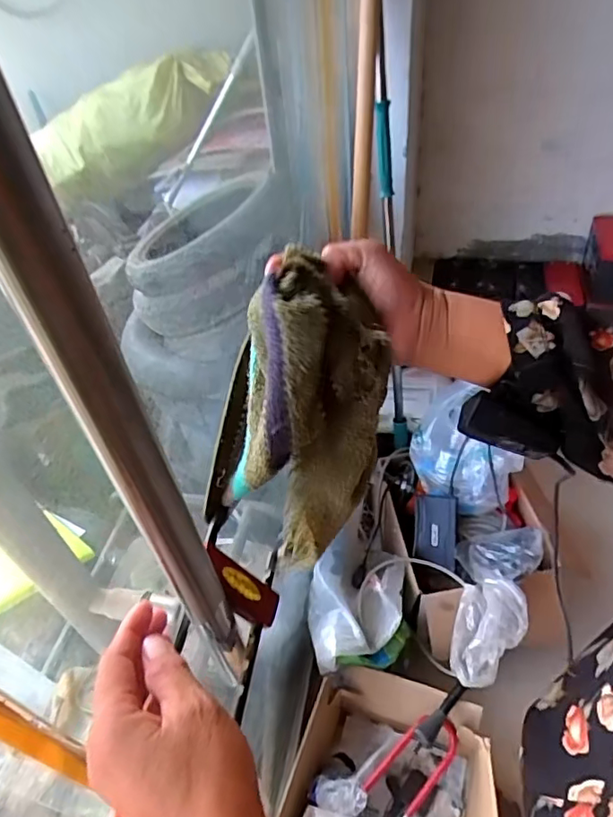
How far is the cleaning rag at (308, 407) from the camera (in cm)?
41.5
